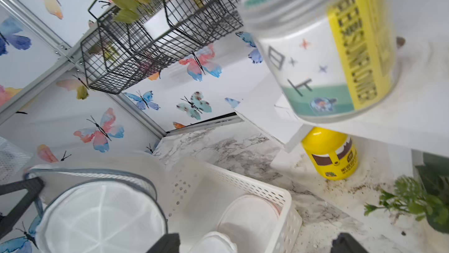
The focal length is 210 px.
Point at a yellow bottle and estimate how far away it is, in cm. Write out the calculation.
Location: (330, 149)
Opposite edges: (312, 162), (352, 140)
Apparent span = √((352 - 312)² + (162 - 140)²) = 46 px
Real span ≈ 6.4 cm
Distance from the camera = focal length · real span / apparent span = 210 · 6.4 / 46 = 29.2 cm
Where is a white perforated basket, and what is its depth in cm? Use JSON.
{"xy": [206, 187], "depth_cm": 52.1}
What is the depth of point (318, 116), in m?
0.154
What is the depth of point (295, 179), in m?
0.393
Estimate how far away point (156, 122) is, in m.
0.882
